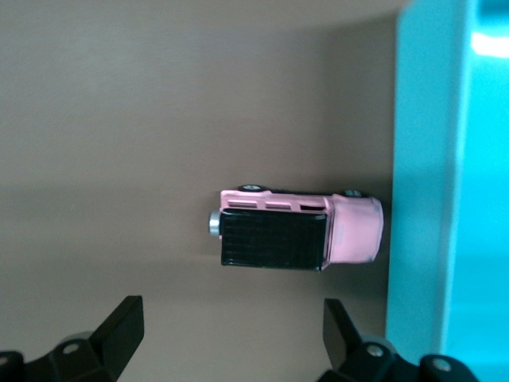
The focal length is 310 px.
What's the end-to-end length of the pink jeep near (267, 228)?
A: 8cm
B: 13cm
B
Planning a pinch grasp: is the pink jeep near (267, 228) narrower than the 10cm finger gap?
A: No
B: Yes
B
What depth does the camera see the pink jeep near (267, 228) at?
A: 43cm
B: 20cm
C: 29cm
B
